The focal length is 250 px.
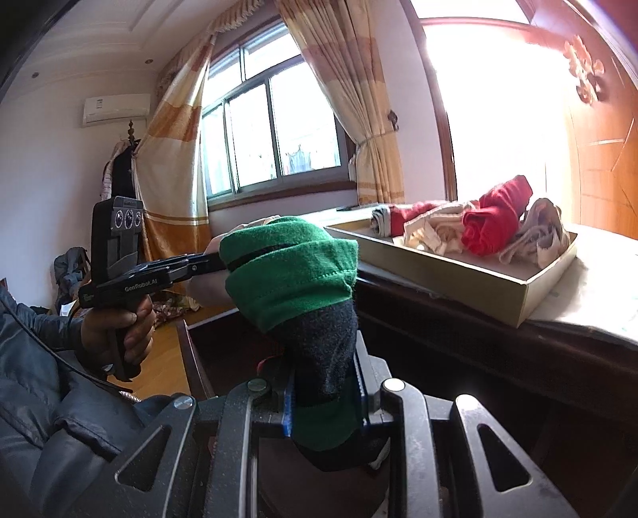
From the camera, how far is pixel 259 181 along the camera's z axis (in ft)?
6.188

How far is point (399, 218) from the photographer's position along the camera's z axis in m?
0.359

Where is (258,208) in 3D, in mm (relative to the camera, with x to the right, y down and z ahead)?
(-494, -519, 1829)

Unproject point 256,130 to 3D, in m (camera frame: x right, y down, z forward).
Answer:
(-0.538, -1.187, 1.727)

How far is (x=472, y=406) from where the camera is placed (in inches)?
2.41

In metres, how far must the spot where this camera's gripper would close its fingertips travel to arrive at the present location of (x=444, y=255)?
0.212

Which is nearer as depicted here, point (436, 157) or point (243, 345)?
point (243, 345)

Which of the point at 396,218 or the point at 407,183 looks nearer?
the point at 396,218

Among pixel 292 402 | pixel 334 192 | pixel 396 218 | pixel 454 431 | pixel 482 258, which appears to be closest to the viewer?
pixel 454 431

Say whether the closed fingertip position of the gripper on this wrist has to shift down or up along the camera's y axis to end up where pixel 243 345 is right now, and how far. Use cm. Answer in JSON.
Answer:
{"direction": "down", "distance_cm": 7.7}

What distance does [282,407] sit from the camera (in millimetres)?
72

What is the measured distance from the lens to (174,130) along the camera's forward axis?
154.3 centimetres

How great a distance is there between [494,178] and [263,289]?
145.0 cm

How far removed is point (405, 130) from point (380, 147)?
184mm

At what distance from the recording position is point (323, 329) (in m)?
0.090

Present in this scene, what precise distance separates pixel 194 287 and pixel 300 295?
0.729 ft

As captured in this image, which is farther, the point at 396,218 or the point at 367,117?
the point at 367,117

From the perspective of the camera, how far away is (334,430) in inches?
3.56

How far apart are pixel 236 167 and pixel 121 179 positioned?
108.9cm

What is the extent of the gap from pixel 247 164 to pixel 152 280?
201.3cm

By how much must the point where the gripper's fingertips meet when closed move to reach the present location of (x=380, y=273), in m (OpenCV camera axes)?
(0.058, -0.037, 0.112)

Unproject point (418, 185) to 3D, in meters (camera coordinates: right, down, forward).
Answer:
(0.535, -0.491, 1.223)

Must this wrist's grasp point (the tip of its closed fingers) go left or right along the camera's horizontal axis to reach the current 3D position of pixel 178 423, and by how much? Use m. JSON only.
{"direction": "left", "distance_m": 0.045}

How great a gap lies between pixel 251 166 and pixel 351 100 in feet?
3.586

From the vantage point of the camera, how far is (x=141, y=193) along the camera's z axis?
1566 millimetres

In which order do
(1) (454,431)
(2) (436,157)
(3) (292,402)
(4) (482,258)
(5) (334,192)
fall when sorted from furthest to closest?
1. (5) (334,192)
2. (2) (436,157)
3. (4) (482,258)
4. (3) (292,402)
5. (1) (454,431)

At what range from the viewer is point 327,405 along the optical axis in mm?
92
